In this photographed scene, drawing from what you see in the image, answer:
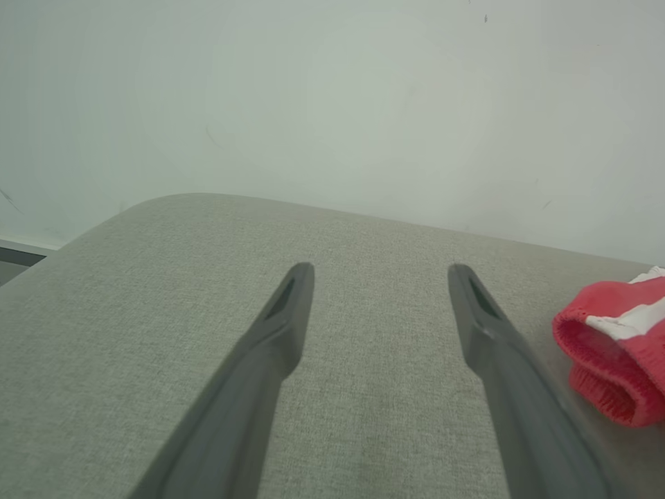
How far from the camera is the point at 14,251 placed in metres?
0.769

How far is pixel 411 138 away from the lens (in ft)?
1.750

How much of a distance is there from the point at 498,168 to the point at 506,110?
0.293 ft

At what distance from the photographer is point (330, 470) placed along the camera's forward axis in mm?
160

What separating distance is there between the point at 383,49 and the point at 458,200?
0.264 meters

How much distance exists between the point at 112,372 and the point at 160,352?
1.07 inches

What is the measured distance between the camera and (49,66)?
1.925ft

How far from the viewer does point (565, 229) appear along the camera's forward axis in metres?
0.548

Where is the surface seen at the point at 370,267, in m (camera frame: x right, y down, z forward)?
(0.036, 0.016, 0.306)

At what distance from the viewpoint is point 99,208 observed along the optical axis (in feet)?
2.314

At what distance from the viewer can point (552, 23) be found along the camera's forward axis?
16.75 inches

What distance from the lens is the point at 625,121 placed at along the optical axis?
457mm

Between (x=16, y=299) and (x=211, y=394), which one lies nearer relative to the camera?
(x=211, y=394)

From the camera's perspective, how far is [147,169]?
645mm

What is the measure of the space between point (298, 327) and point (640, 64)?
62.8 cm

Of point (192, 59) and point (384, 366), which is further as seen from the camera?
point (192, 59)

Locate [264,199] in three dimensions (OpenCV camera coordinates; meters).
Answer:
(-0.088, -0.065, 0.449)

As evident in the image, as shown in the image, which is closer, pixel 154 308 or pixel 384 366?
pixel 384 366

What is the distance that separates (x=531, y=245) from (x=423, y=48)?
321 millimetres

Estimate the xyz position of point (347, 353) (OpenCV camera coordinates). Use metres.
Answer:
(0.010, 0.069, 0.218)

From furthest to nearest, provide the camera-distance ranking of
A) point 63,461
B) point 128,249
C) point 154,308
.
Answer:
point 128,249
point 154,308
point 63,461

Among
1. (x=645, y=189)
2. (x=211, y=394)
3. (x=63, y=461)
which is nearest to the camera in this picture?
(x=211, y=394)

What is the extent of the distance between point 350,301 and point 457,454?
130 millimetres
